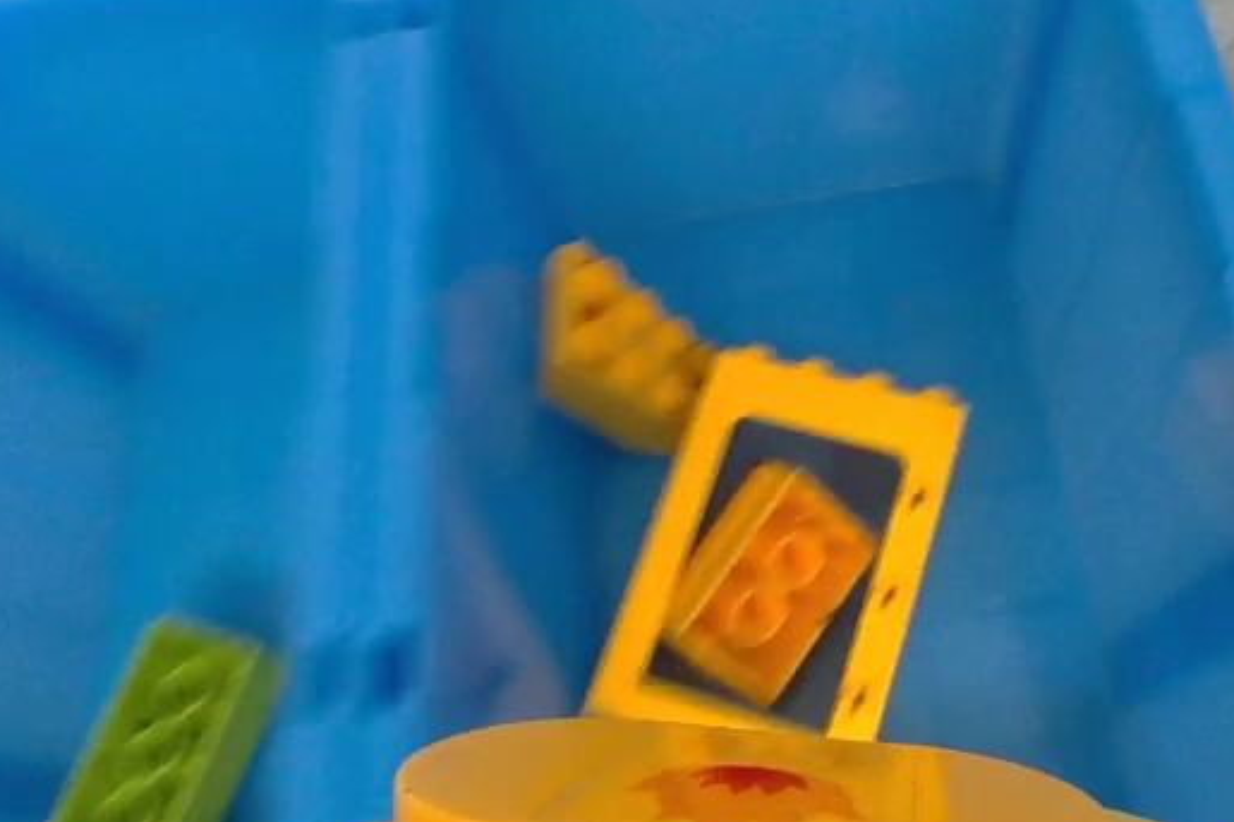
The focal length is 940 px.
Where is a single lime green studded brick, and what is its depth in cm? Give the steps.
Pixel: (164, 748)
Edge pixels: (96, 729), (233, 797)
Span in pixels = √((233 - 96)² + (797 - 729)²) = 153 px
True span ≈ 3.9 cm
Depth = focal length × true span / span in pixels = 940 × 3.9 / 153 = 24.0 cm
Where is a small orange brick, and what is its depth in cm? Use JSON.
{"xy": [777, 581], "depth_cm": 21.5}
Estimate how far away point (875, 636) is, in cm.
21.2
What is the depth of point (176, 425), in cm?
29.2
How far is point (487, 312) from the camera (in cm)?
19.1
